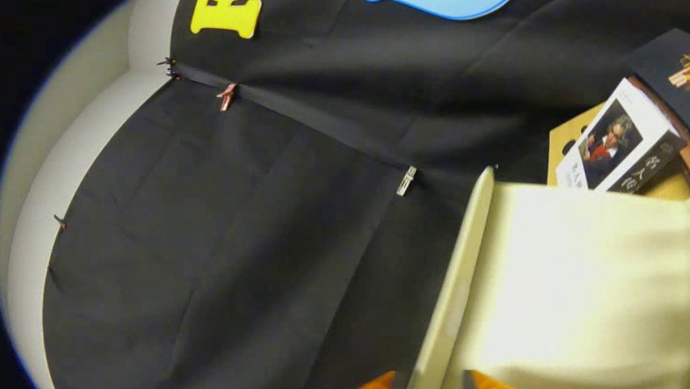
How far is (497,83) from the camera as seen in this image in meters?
0.62

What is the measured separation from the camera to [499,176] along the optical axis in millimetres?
840

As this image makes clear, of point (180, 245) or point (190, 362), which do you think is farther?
point (180, 245)

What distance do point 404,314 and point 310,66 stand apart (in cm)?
85.2

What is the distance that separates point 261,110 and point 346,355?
918 mm

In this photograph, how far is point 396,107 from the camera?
32.20 inches

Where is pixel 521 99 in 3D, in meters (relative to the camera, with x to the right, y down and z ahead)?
(0.409, -0.299, 0.623)

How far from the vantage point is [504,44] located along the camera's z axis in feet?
1.75

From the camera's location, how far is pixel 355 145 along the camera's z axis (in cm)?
95.7

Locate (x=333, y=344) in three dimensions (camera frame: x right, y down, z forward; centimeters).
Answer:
(-5.2, 43.7, 69.2)

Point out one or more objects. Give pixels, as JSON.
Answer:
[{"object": "cream box", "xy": [606, 297]}]

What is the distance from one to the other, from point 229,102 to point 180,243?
55.1cm

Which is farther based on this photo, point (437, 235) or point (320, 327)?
point (437, 235)

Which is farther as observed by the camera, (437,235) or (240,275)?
(437,235)

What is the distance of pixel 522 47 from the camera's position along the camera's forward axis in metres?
0.52

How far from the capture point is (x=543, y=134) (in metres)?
0.67

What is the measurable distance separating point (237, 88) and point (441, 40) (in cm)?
69.1

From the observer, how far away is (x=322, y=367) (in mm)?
657
